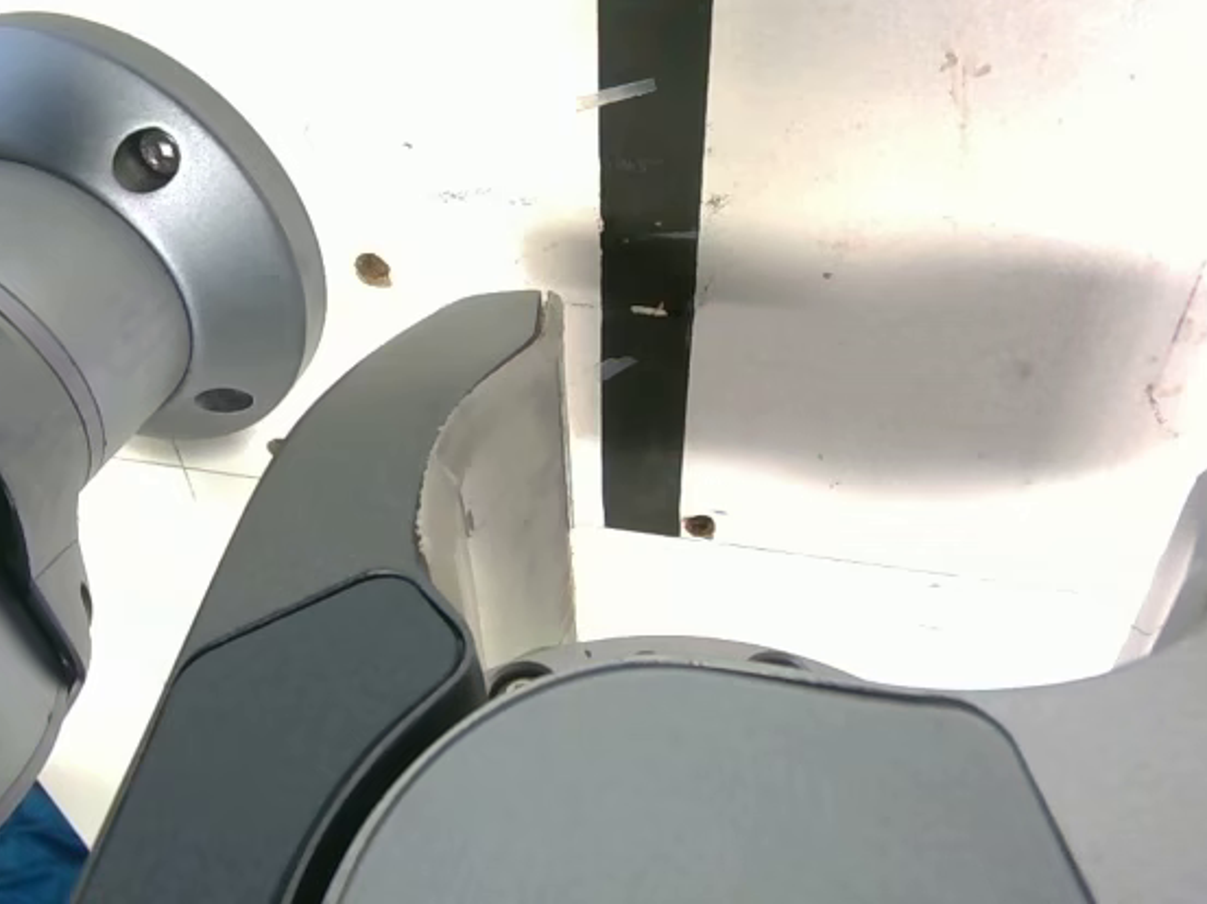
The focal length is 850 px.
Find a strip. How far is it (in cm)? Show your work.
Location: (651, 208)
Edges: (600, 202), (698, 208)
Span in the image = sqrt((698 - 600)^2 + (208 - 202)^2) = 98 px
True span ≈ 2.0 cm
Depth = focal length * true span / span in the image = 850 * 2.0 / 98 = 17.3 cm
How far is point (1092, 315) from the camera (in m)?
0.17
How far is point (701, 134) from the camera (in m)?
0.16
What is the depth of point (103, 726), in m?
0.37
